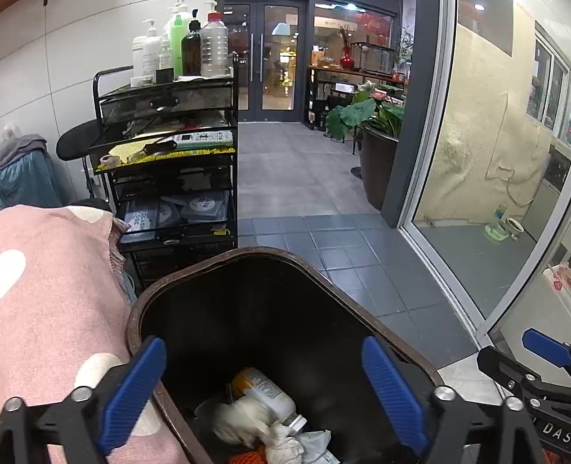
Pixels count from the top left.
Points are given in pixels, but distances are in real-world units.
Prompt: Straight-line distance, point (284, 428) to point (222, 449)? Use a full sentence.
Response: A straight line from point (284, 428) to point (222, 449) would be 12.1 cm long.

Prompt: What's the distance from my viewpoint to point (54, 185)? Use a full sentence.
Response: The distance from the camera to point (54, 185) is 85.2 cm.

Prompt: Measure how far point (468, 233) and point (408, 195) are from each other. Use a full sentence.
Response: The actual distance between point (468, 233) and point (408, 195) is close to 55.2 cm.

